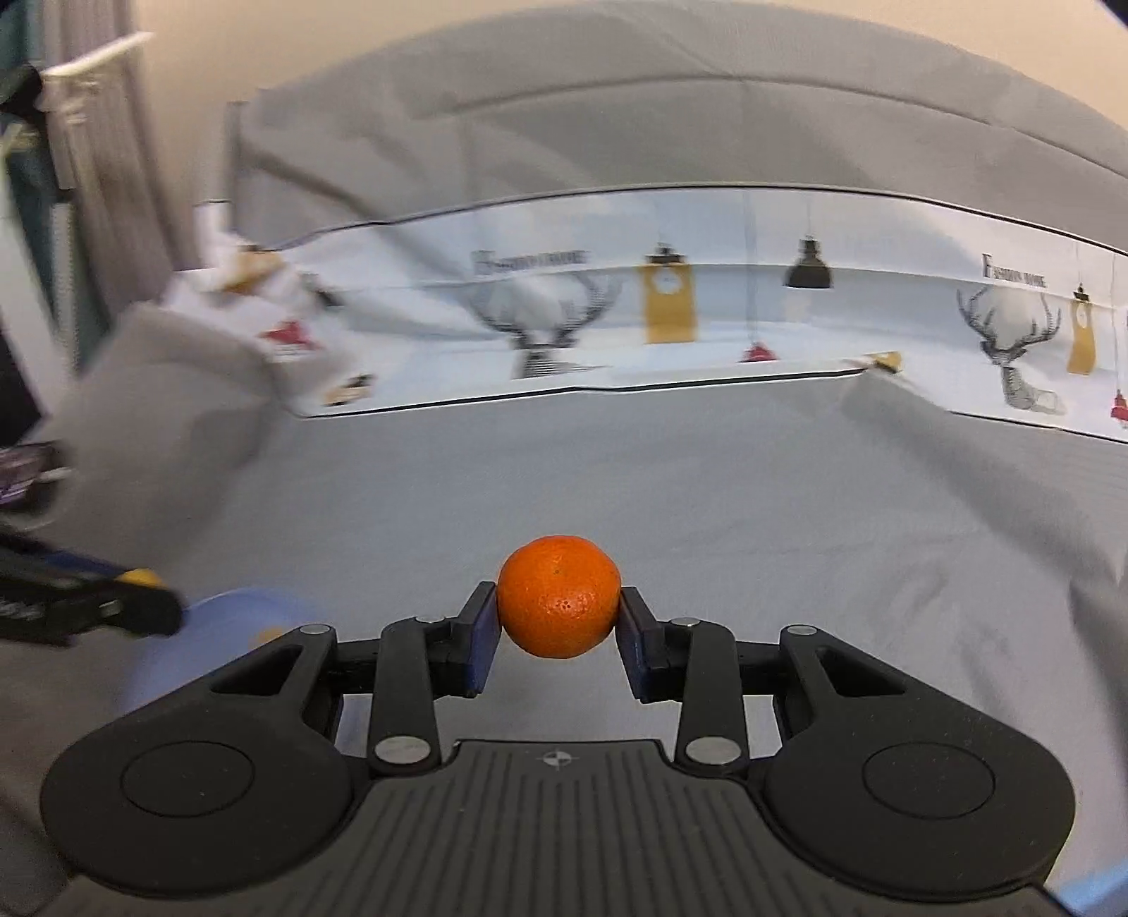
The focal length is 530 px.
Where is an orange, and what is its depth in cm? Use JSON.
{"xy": [558, 587], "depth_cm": 12.7}
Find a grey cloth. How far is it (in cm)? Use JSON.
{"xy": [562, 100], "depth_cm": 48.2}
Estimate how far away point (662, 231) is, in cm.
54.0
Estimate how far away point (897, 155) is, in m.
0.427
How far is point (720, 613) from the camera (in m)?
0.343
